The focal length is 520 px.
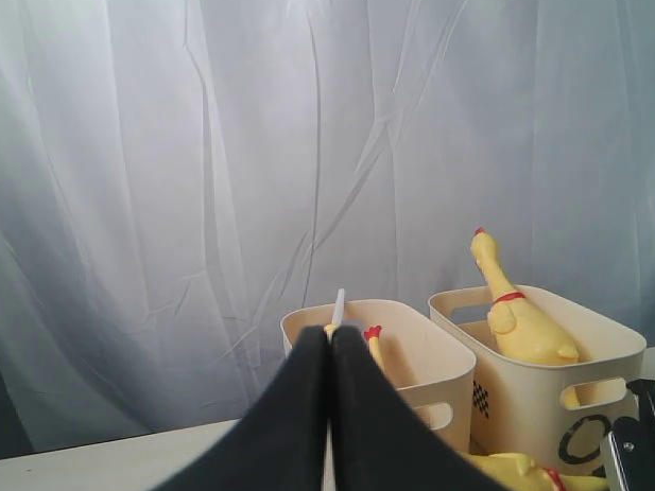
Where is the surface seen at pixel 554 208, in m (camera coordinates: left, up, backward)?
(-0.388, 0.064, -0.900)

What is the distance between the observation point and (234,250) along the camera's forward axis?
814 mm

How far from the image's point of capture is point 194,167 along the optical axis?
0.769m

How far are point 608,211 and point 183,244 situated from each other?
2.372 feet

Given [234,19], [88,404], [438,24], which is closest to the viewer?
[234,19]

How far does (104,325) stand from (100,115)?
323mm

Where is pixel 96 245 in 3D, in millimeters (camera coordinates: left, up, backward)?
(344, 0, -782)

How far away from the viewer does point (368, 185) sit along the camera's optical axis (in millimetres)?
825

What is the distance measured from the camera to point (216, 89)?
2.443ft

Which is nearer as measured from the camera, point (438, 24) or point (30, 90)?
point (30, 90)

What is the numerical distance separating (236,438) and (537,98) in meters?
0.882

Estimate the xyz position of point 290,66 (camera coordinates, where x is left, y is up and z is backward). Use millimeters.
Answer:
(54, 262, -754)

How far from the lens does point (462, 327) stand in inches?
29.58

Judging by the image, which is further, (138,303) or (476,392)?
(138,303)

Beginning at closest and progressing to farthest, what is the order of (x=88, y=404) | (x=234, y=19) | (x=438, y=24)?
(x=234, y=19)
(x=438, y=24)
(x=88, y=404)

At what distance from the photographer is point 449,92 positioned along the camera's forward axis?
2.655ft

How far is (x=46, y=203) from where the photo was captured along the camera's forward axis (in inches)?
29.76

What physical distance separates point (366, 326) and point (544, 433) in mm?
265

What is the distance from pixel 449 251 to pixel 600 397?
0.377 metres

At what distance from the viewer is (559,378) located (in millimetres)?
513

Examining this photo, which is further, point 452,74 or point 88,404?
point 88,404

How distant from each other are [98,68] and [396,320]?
53.4 cm

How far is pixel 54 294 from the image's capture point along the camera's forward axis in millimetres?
816
